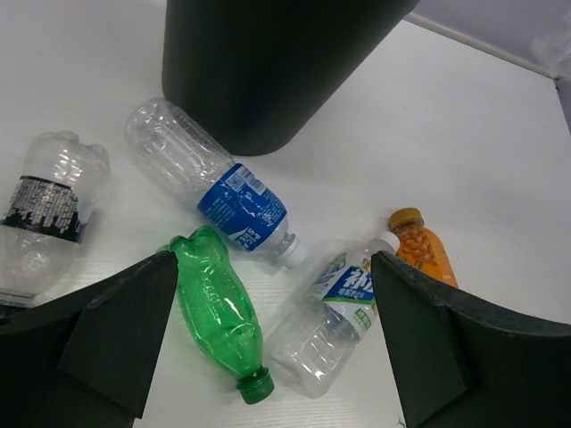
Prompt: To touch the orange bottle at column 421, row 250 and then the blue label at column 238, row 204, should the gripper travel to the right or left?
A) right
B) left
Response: B)

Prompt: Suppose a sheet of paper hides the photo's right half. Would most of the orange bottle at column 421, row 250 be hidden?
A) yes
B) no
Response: A)

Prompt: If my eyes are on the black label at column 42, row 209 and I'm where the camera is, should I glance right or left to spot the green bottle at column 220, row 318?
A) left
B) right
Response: B)

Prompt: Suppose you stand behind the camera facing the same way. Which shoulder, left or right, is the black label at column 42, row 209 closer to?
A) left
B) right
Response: A)

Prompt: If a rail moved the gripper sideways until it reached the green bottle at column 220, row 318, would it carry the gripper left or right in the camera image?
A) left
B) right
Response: A)

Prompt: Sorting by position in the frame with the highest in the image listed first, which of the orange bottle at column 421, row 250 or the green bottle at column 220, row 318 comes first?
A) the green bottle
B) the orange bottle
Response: B)

